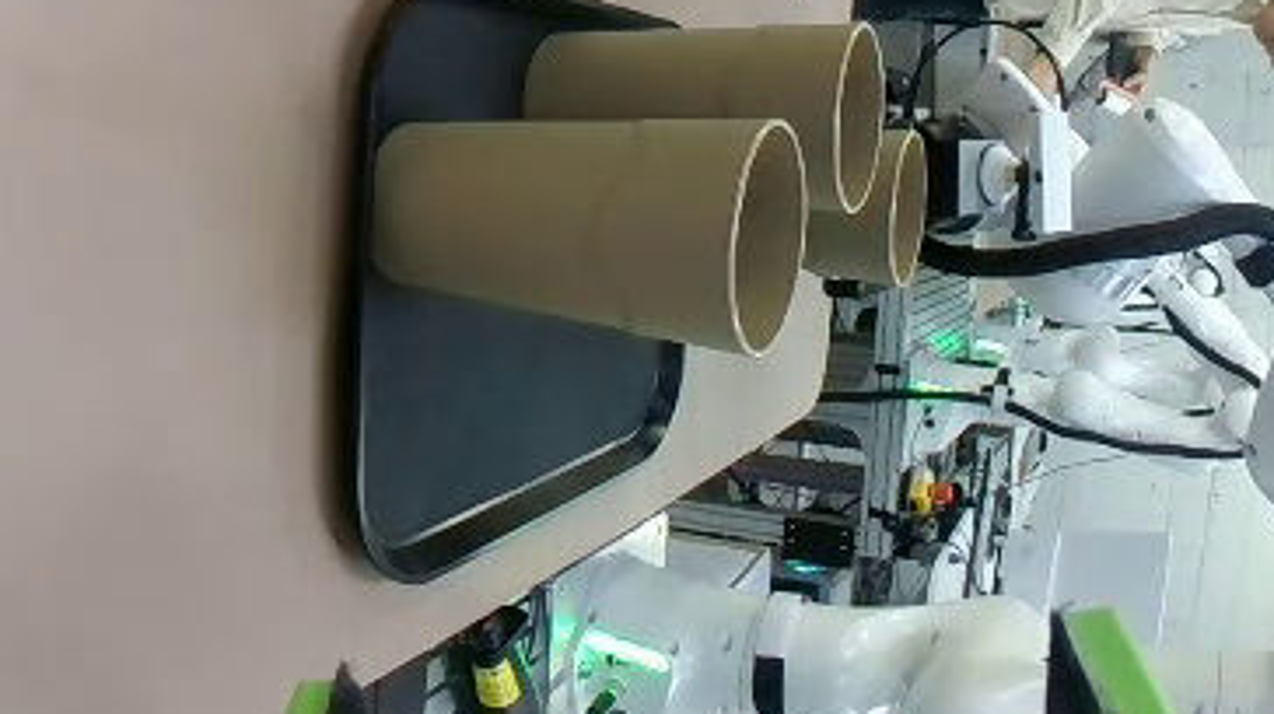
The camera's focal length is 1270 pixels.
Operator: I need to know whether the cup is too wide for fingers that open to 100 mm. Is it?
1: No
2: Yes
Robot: 1
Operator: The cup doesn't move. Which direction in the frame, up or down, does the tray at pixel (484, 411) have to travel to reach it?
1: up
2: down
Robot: 1
